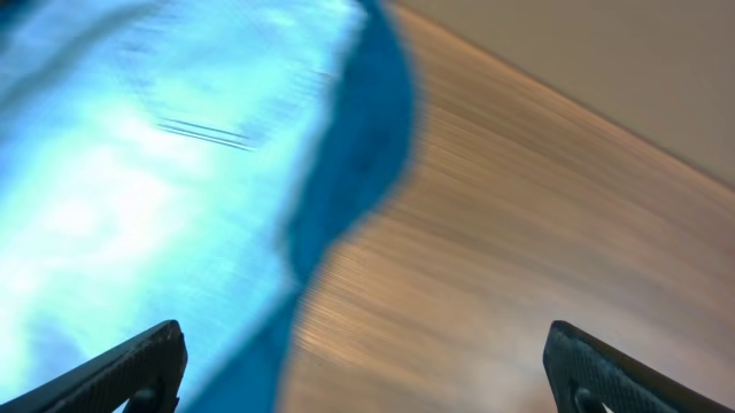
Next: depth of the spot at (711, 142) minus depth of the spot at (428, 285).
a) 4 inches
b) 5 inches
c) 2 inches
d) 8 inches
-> a
